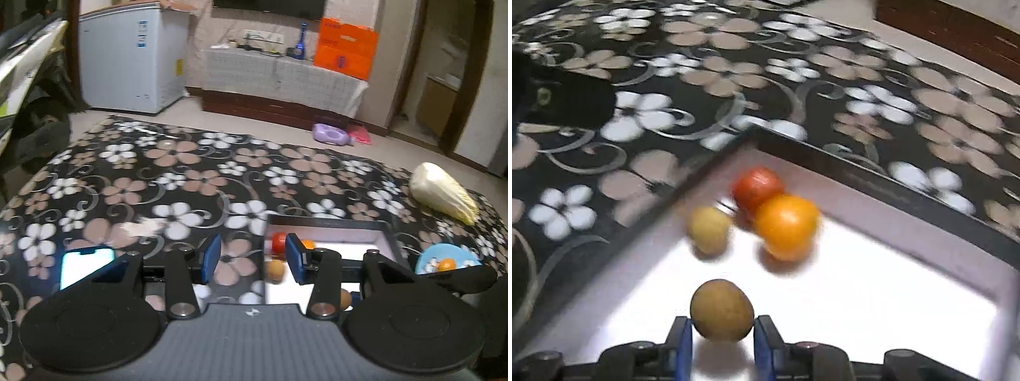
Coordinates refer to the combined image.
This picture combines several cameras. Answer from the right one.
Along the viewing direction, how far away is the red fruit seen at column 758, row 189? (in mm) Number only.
231
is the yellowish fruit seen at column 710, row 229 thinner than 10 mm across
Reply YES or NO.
NO
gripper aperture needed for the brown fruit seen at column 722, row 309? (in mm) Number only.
22
